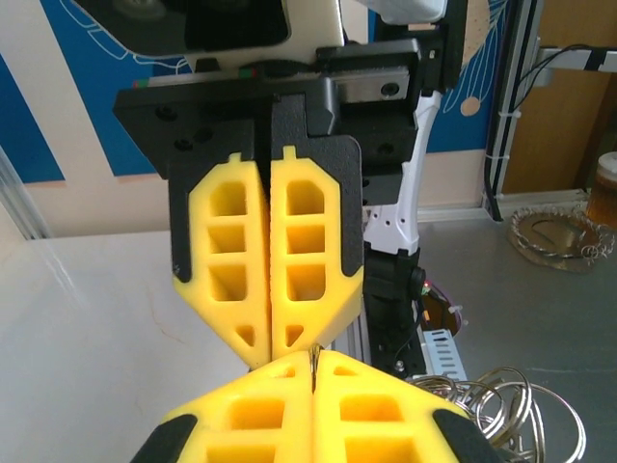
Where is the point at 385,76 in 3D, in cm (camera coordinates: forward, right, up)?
(11.9, 2.4, 4.9)

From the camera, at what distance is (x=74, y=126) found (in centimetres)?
74.7

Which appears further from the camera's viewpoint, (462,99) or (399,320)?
(462,99)

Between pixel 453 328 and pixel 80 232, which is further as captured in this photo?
pixel 80 232

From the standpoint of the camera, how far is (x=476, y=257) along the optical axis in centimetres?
67.6

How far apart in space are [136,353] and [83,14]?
56.7cm

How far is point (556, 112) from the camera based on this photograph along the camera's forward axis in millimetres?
905

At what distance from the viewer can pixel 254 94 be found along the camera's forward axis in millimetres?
114

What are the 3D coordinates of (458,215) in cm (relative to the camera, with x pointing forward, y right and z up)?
(78.2, 30.9, 3.2)

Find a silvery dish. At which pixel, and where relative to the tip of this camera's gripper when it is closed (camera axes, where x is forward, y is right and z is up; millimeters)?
(554, 231), offset (608, 457, 33)

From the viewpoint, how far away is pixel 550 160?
98.0cm

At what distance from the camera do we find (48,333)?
0.624 m

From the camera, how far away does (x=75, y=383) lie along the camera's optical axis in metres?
0.538

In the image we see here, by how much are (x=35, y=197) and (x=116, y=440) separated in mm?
629

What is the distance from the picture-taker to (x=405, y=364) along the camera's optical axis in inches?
19.87

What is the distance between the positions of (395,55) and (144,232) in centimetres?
83.2

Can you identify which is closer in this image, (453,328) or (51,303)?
(453,328)
